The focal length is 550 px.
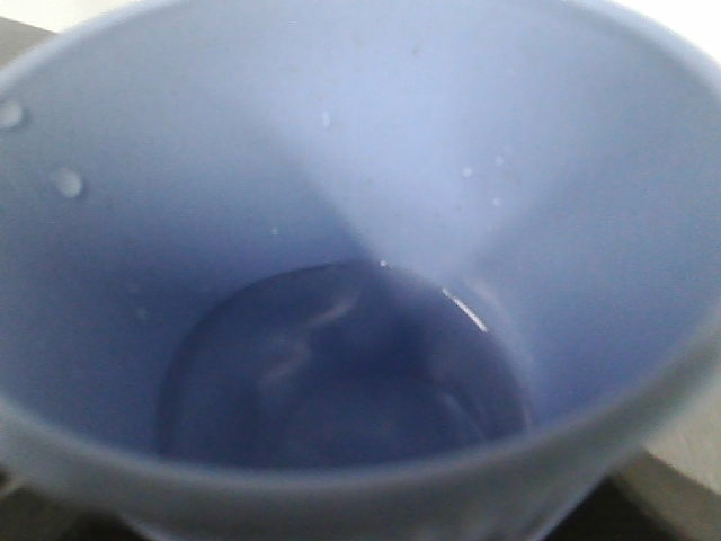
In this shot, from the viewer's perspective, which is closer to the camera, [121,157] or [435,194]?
[121,157]

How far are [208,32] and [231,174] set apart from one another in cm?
2.8

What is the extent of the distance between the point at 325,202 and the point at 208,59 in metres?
0.04

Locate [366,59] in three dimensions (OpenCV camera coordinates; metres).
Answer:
(0.000, -0.041, 0.113)

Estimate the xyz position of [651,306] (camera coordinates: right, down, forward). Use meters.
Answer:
(0.054, 0.009, 0.104)

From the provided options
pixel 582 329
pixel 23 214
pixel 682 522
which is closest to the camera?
pixel 682 522

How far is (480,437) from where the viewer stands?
101 millimetres

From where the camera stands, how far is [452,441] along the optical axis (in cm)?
11.0

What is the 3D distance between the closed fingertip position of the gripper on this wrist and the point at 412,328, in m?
0.02

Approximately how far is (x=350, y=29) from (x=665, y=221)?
0.07m

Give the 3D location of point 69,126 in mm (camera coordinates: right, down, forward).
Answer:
(-50, -22, 95)

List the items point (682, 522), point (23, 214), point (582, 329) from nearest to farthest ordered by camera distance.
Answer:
1. point (682, 522)
2. point (23, 214)
3. point (582, 329)

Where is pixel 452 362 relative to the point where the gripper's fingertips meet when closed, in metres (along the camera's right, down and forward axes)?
(0.019, -0.009, 0.006)

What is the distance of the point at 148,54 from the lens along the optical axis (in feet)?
0.33

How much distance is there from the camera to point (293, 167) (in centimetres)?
12.1

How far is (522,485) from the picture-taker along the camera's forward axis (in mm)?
81

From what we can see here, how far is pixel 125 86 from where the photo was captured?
0.326ft

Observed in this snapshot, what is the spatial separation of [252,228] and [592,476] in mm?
82

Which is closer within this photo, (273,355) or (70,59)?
(70,59)

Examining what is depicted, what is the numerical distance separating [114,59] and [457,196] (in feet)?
0.24

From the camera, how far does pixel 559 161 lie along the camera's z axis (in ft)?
0.37

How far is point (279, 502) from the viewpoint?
2.73 inches

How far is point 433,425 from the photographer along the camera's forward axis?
11.2 centimetres

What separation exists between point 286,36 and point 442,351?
74mm

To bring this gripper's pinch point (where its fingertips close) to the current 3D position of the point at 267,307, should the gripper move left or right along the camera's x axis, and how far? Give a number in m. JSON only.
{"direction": "left", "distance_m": 0.023}
